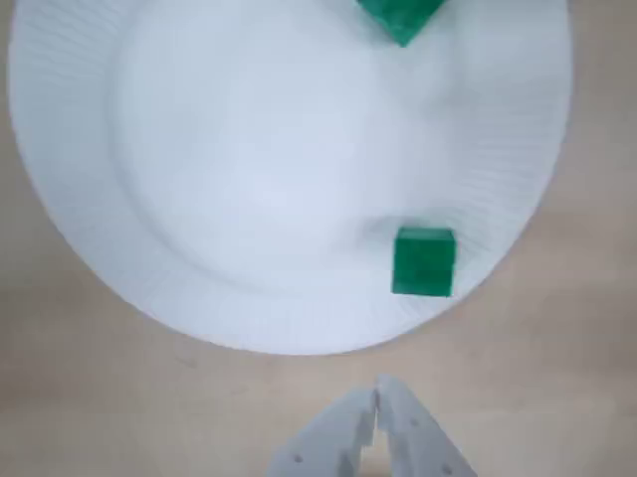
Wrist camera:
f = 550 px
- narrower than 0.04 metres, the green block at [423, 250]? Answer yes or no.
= Yes.
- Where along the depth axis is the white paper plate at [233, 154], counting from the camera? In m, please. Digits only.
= 0.180
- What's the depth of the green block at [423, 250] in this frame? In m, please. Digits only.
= 0.170
